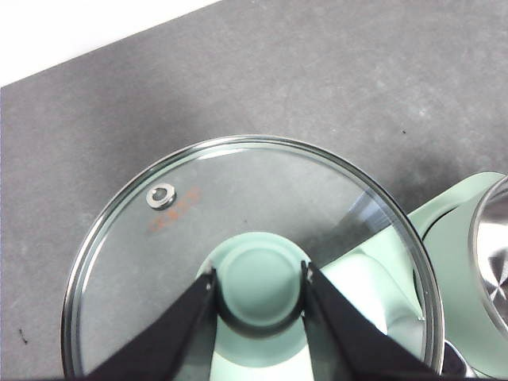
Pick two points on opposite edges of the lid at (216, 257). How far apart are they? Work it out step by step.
Actual span: about 15.0 cm
Edges: (78, 257), (426, 257)
Span in pixels = 426 - 78 = 348 px
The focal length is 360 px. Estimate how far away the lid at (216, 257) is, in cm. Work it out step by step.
Depth = focal length * actual span / span in pixels = 360 * 15.0 / 348 = 15.5 cm
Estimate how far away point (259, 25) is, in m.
0.486
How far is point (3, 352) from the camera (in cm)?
32.6
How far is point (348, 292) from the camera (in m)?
0.241
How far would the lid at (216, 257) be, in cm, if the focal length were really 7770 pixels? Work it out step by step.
Depth = focal length * actual span / span in pixels = 7770 * 15.0 / 348 = 334.9 cm
